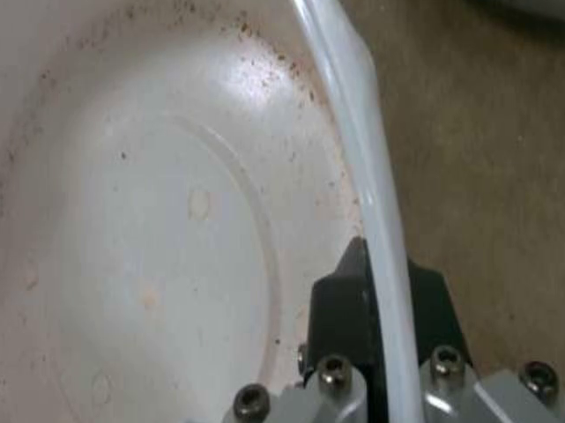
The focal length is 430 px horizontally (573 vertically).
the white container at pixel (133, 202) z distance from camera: 0.192 m
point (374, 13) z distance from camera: 0.790 m
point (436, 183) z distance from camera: 0.724 m
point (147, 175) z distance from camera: 0.190 m
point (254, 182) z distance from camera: 0.178 m
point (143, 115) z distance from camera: 0.190 m
